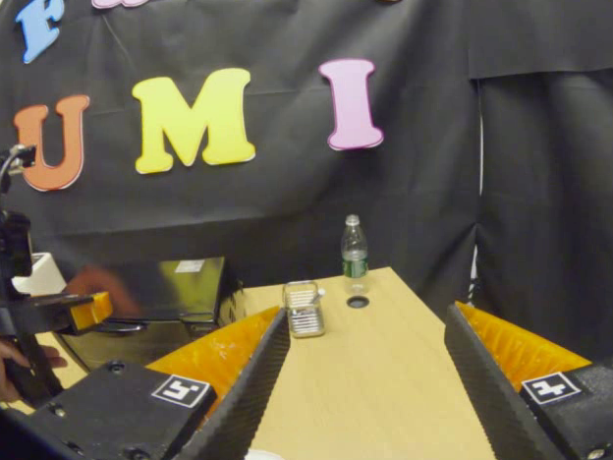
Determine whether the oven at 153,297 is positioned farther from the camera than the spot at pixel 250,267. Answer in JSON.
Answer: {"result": false}
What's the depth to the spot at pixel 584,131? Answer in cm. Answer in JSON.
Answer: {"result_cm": 55.4}
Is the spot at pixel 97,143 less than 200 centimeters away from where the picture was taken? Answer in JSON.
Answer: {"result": true}
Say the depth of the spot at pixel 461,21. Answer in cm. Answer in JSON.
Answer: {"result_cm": 81.9}
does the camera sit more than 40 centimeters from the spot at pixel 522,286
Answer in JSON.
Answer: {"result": true}
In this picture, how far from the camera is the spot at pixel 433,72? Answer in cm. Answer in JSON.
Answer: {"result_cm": 88.6}
